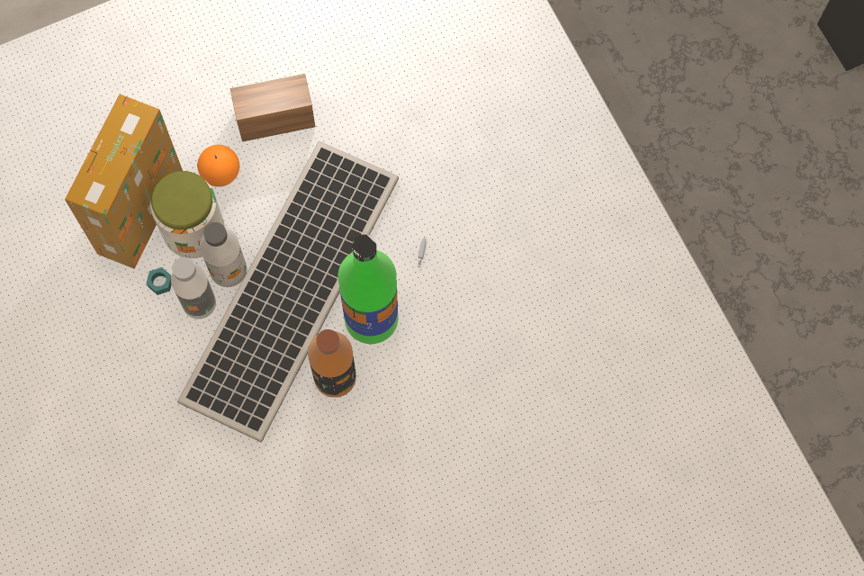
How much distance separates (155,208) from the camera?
2.06m

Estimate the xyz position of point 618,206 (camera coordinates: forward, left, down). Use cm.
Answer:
(219.8, -27.1, -11.8)

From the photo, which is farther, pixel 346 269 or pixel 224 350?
pixel 224 350

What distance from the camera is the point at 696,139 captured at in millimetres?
2956

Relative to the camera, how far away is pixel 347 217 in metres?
2.17

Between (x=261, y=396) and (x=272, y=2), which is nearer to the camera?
(x=261, y=396)

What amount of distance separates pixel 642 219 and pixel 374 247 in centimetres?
50.6

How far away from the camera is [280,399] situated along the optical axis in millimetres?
2088

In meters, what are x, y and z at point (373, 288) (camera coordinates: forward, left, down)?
(1.932, 0.074, 0.001)

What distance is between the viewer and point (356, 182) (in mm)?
2187

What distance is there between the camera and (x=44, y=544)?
2037mm

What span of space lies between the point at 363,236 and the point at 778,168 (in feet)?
4.36

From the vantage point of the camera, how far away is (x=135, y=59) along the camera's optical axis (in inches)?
89.15

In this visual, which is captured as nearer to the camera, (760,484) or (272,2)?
(760,484)

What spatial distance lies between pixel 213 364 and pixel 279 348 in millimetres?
93

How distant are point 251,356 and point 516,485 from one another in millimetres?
407

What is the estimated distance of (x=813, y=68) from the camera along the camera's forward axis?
3.01m
